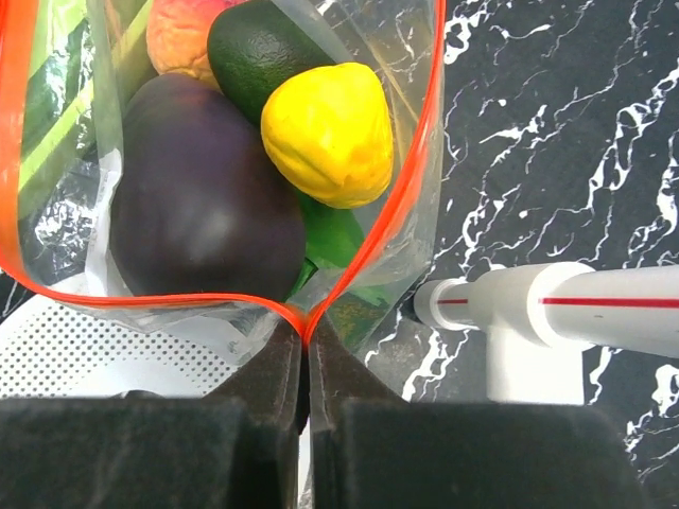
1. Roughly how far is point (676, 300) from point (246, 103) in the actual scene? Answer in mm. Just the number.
146
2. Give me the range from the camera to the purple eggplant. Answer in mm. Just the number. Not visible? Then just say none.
139
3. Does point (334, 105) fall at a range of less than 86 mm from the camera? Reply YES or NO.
NO
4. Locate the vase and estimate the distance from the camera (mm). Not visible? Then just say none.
none
